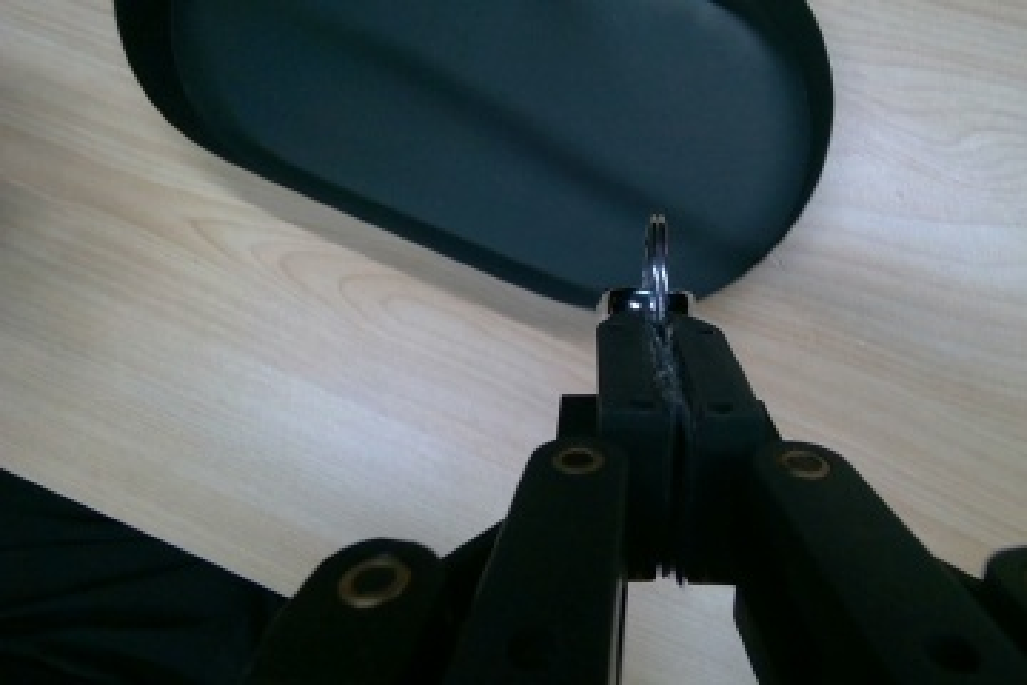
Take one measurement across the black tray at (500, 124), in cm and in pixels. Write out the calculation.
Actual size ≈ 25.5 cm
Opposite edges: (215, 152), (823, 152)
Size in the image = 823 - 215 = 608 px
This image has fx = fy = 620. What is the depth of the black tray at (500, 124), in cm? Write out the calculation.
Distance from the camera = focal length * actual size / size in the image = 620 * 25.5 / 608 = 26.0 cm
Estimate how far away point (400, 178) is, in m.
0.27
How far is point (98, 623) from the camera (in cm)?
28.3
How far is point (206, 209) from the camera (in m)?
0.28
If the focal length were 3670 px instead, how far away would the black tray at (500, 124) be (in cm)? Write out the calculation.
Distance from the camera = focal length * actual size / size in the image = 3670 * 25.5 / 608 = 153.9 cm
